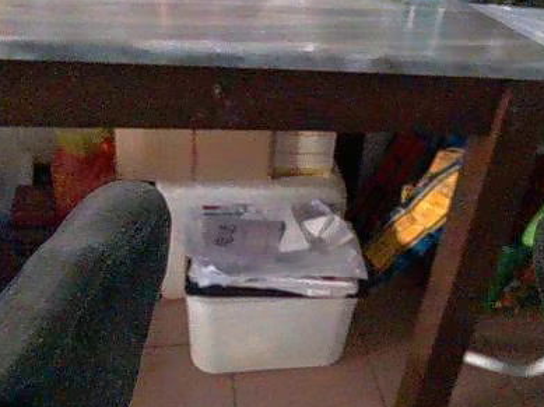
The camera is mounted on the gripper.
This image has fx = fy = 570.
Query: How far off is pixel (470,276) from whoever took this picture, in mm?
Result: 755 mm
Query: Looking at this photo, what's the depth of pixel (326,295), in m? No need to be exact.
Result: 0.98 m
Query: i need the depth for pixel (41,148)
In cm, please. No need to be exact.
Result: 116 cm
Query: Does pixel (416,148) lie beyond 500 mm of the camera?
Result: Yes
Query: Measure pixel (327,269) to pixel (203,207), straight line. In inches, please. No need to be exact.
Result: 11 in
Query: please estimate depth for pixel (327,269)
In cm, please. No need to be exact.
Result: 97 cm
